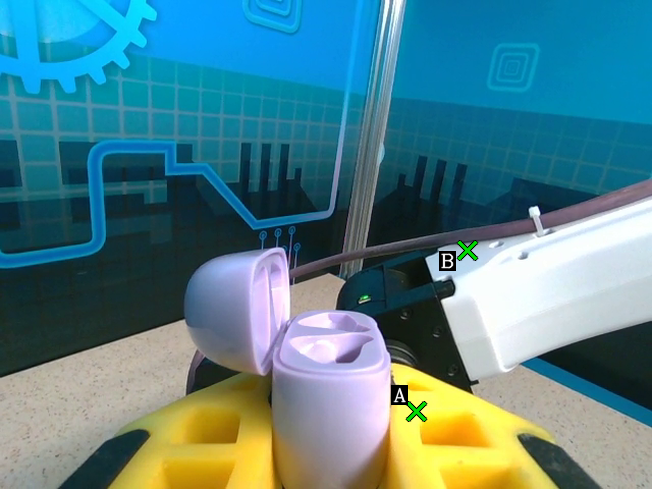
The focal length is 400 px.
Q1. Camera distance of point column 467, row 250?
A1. Close to 21.4 centimeters.

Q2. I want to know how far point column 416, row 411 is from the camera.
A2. Roughly 6.6 centimeters.

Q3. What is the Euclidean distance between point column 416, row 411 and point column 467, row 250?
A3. My estimate is 16.1 centimeters.

